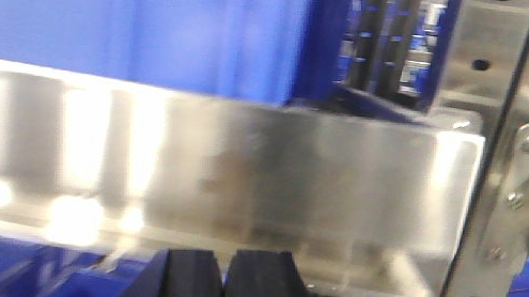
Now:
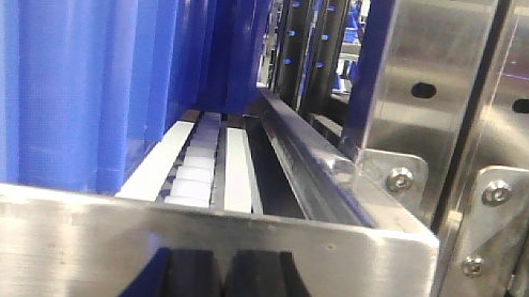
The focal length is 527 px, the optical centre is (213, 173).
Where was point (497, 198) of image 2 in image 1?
out of view
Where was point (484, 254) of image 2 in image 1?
[524, 191]
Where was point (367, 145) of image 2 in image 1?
[436, 105]
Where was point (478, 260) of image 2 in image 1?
[519, 195]
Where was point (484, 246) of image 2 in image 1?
[523, 185]
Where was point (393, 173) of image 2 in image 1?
[455, 125]
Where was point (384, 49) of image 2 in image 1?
[452, 38]
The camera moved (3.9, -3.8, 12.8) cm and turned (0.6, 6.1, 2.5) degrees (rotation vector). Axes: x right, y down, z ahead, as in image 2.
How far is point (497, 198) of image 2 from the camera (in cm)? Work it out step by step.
Same point in image 1: out of view, so can't triangulate
Depth ≈ 29.8 cm
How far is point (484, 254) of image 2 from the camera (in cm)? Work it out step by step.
Same point in image 1: (524, 191)
Lens distortion: small
Corrected for the turn = (524, 191) rotated by (-0.6, -6.1, -2.5) degrees = (453, 184)
Shift in y = 184 − 254 = -70 px
Pixels from centre = 184 − 173 = 11 px
Depth = (focal length × move down − pixels from centre × move ahead) / shift = (527 × (-3.8) − 11 × 12.8) / (-70) = (-2002.6 − 140.8) / (-70) = -2143.4 / (-70) = 30.6 cm
